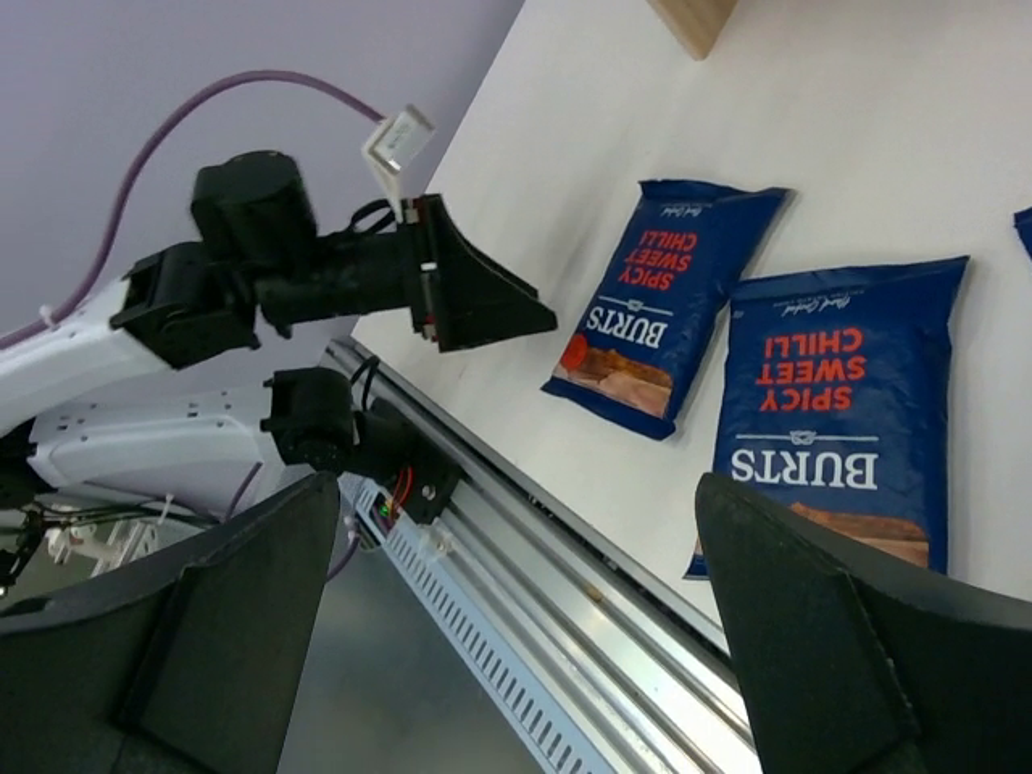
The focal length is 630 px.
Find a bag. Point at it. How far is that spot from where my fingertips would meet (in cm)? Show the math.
Where the fingertips would meet: at (514, 476), depth ~ 14.9 cm
Bag: at (629, 363), depth ~ 45.7 cm
Ahead = object depth - fingertip depth = 45.7 - 14.9 = 30.8 cm
Right of the fingertips ~ 7.9 cm
Down from the fingertips ~ -4.1 cm
Distance = sqrt(ahead**2 + right**2 + down**2) = sqrt(30.8**2 + 7.9**2 + (-4.1)**2) = 32.1 cm
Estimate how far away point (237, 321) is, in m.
0.431
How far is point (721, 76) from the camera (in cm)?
52.3
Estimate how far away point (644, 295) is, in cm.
46.7
